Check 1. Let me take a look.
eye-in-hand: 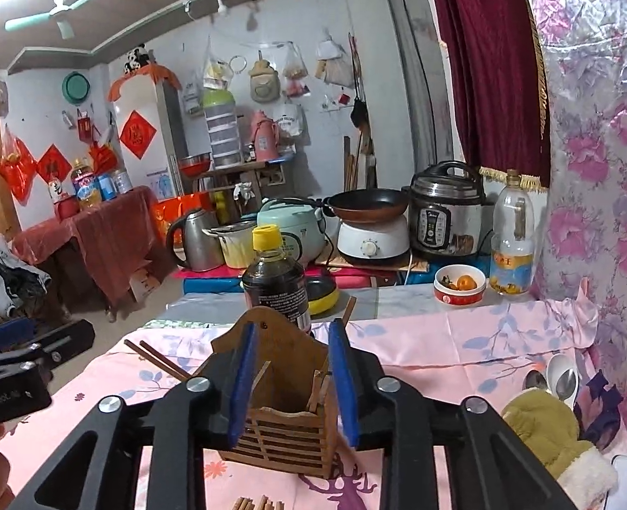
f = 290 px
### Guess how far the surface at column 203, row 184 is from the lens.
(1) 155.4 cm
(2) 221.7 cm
(2) 221.7 cm

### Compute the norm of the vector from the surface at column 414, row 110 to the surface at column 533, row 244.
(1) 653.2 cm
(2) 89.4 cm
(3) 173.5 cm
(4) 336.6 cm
(3) 173.5 cm

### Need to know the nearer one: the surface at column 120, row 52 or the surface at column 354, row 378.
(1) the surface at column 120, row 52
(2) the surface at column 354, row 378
(2) the surface at column 354, row 378

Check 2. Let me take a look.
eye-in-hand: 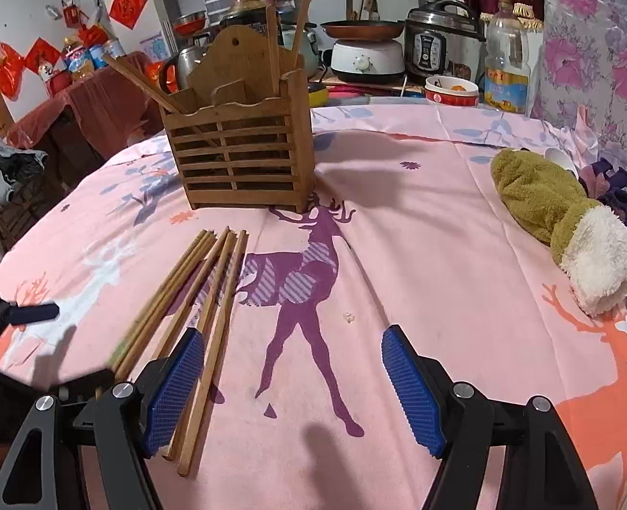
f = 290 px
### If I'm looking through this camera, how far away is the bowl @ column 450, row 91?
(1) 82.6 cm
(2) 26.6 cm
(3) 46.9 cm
(3) 46.9 cm

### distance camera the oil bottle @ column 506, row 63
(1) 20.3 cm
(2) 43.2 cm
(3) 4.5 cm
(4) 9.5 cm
(2) 43.2 cm

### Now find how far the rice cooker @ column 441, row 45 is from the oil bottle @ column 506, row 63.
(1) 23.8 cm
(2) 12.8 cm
(1) 23.8 cm

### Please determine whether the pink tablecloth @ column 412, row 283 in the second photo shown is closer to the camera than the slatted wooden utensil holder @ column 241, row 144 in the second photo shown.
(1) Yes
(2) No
(1) Yes

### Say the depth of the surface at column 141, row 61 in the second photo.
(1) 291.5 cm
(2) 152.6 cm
(2) 152.6 cm

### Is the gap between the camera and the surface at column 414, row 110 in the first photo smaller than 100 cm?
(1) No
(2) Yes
(1) No

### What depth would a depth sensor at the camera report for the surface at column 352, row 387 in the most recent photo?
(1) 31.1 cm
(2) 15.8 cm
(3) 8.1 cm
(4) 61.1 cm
(2) 15.8 cm

